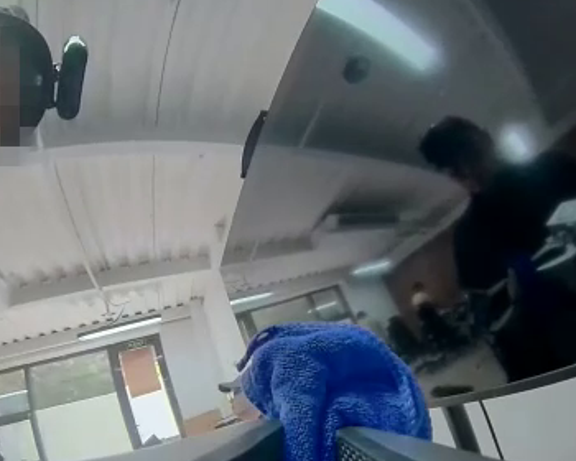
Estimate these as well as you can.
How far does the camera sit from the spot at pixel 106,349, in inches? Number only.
135.1
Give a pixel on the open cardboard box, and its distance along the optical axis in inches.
can't see any open cardboard box
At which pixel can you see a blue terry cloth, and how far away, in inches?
320,394, 3.4 in
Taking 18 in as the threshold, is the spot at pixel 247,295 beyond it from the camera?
yes
